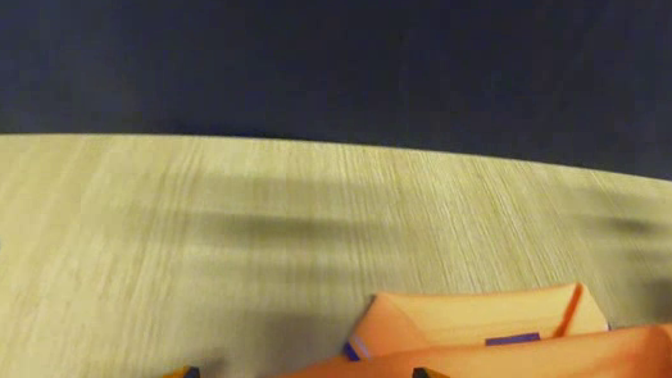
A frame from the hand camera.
The surface at (249, 124) from the surface at (105, 303), distance?
I'd say 19.7 centimetres.
Find the depth of the surface at (530, 265).
I'd say 26.4 centimetres.
Find the depth of the surface at (491, 110).
I'd estimate 31.4 centimetres.
Looking at this photo, is the surface at (327, 186) farther from the camera than the surface at (105, 303)? Yes or no?
Yes
Between the surface at (530, 265) and the surface at (307, 203), what's the distance?
16.8 centimetres
